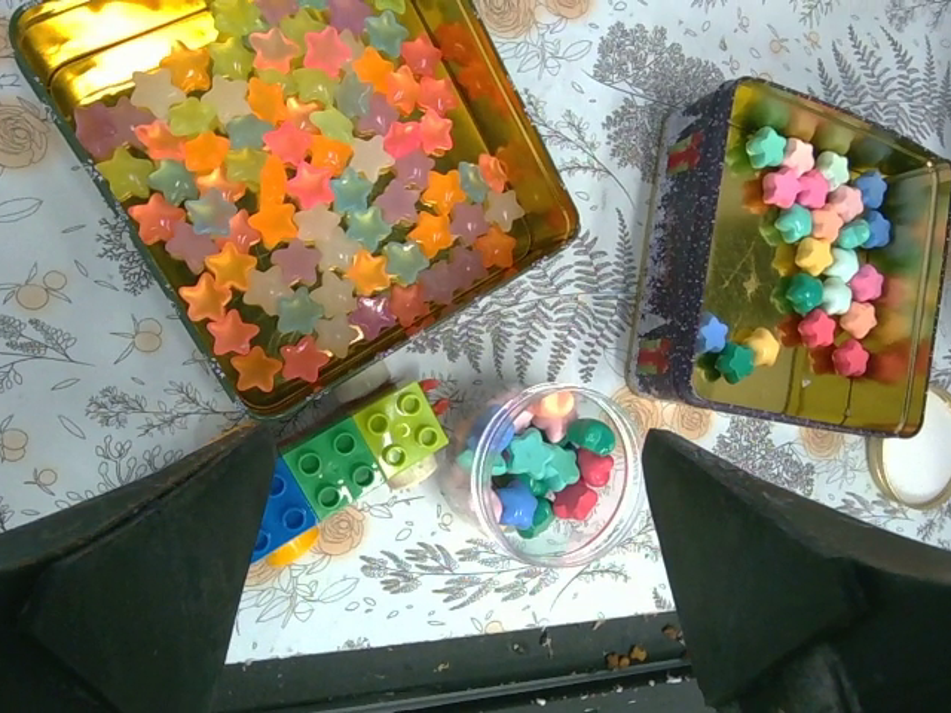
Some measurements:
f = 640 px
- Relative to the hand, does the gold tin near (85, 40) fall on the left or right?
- In the photo, the gold tin near (85, 40) is found to the left of the gripper.
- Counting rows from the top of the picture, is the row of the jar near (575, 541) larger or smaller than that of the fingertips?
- The row number is larger for the jar near (575, 541).
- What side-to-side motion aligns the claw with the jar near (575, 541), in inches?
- The side offset from the fingertips to the jar near (575, 541) works out to 2.3 in to the right.
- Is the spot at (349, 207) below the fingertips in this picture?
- No.
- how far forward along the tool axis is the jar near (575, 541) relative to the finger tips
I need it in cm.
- The axial distance from the jaws to the jar near (575, 541) is 5.3 cm.
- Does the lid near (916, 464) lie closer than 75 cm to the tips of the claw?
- yes
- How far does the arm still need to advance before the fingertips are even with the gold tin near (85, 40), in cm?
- Along where the gripper points, the separation between its tips and the gold tin near (85, 40) is 17.3 cm.
